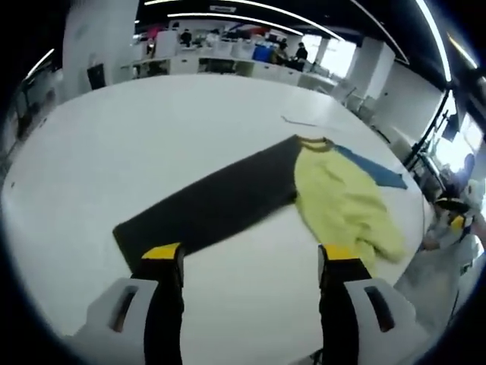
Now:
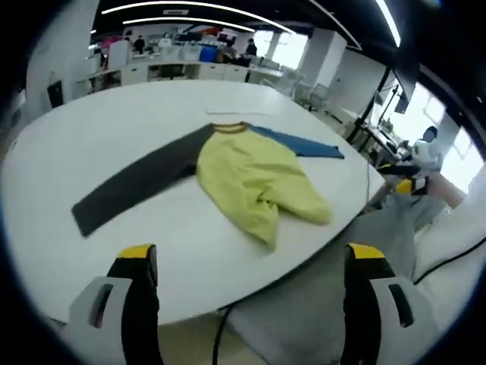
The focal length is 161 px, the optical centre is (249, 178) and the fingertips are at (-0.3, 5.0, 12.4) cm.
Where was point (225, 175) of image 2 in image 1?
[325, 206]
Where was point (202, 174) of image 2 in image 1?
[302, 203]
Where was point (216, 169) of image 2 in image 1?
[315, 197]
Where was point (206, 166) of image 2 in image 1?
[305, 192]
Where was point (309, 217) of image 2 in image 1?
[391, 257]
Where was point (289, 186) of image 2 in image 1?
[379, 223]
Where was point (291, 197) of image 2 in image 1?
[382, 236]
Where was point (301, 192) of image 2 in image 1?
[387, 231]
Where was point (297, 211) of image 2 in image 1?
[385, 251]
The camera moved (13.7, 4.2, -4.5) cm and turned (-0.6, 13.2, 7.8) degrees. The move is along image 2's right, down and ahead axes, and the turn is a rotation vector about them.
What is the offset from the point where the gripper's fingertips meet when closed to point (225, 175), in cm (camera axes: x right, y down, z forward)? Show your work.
Match in image 1: (325, 206)
Lens distortion: too large to triangulate
Estimated depth: about 34.3 cm
Right of the camera = (x - centre x) * depth / focal length = (225 - 249) * 34.3 / 161 = -5.1 cm
Down from the camera = (y - centre y) * depth / focal length = (175 - 178) * 34.3 / 161 = -0.6 cm
Offset = (right, down, depth) - fingertips = (-5.1, -0.6, 34.3) - (-0.3, 5.0, 12.4) = (-4.8, -5.6, 21.9) cm
Between the fingers? no
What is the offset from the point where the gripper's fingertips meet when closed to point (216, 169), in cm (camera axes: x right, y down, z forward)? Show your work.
Match in image 1: (315, 197)
Lens distortion: too large to triangulate
Estimated depth: about 35.1 cm
Right of the camera: about -7.4 cm
Down from the camera: about -2.0 cm
Offset = (right, down, depth) - fingertips = (-7.4, -2.0, 35.1) - (-0.3, 5.0, 12.4) = (-7.1, -7.0, 22.7) cm
Between the fingers? no
